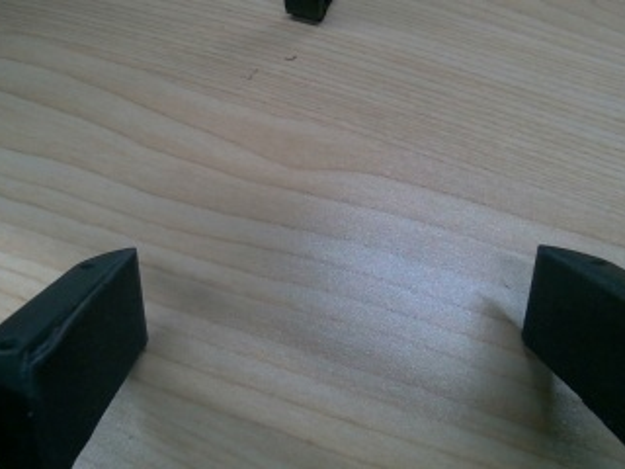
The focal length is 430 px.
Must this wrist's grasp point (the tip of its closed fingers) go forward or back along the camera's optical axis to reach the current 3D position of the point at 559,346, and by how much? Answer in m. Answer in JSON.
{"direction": "back", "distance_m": 0.028}

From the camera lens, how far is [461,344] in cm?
11.6

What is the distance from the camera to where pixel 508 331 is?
0.119 meters

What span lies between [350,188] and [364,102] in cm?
3.9

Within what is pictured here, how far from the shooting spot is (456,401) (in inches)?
4.29

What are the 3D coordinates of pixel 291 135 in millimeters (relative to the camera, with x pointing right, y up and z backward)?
(-7, 34, -148)

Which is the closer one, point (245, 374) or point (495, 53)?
point (245, 374)

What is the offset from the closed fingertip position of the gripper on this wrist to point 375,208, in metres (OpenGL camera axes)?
(0.016, 0.015, -0.023)

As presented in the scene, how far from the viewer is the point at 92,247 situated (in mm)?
123

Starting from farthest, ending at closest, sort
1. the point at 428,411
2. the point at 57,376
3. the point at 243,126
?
the point at 243,126 → the point at 428,411 → the point at 57,376

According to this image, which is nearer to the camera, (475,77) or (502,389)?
(502,389)

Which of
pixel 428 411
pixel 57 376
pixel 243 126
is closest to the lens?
pixel 57 376

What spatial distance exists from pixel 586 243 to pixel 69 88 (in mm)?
185

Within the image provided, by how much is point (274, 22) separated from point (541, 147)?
11.5cm

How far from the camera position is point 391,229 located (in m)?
0.132

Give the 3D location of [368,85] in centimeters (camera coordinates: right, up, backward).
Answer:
(2.1, 5.6, -16.1)

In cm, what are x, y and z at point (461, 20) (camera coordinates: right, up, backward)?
(6.3, 9.1, -18.2)

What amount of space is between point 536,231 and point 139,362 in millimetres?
122

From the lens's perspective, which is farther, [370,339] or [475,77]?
[475,77]

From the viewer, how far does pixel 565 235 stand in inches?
5.29

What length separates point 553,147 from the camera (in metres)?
0.152

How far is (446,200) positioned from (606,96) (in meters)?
0.084

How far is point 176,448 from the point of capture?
0.328ft

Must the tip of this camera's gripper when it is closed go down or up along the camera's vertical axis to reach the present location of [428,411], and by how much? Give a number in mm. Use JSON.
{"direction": "down", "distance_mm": 38}

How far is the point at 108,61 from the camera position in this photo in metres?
0.161

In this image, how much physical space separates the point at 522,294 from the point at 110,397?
0.109 m

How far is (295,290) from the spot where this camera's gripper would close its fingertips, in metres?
0.015
